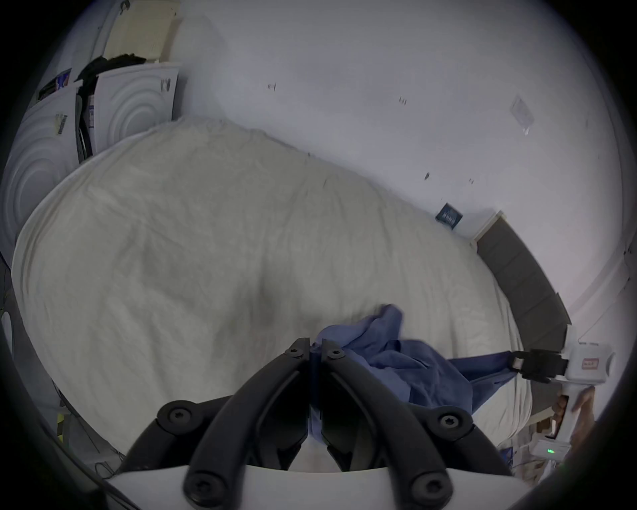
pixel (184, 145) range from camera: 48.3 centimeters
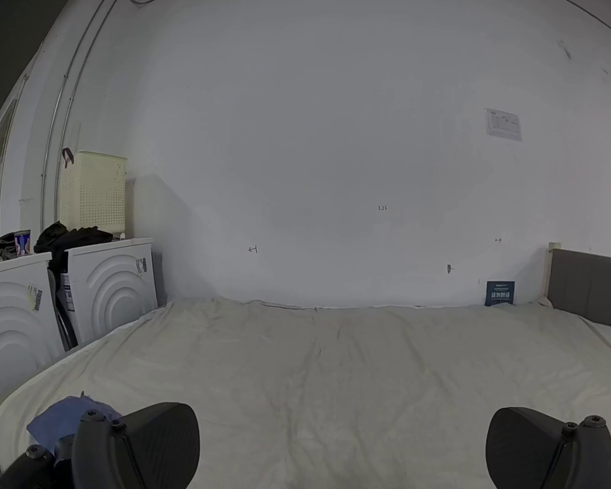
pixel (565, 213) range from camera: 93.8 centimeters
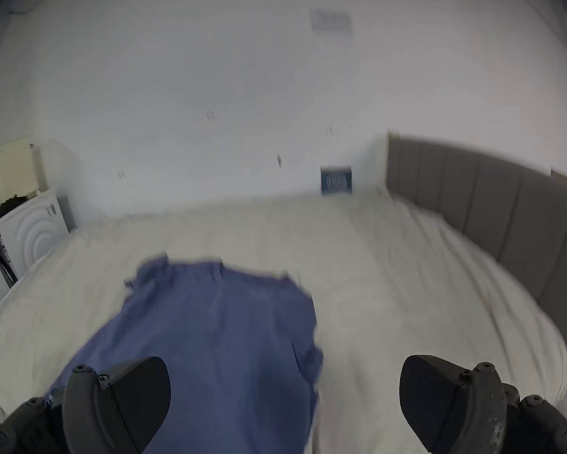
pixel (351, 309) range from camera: 38.4 centimeters
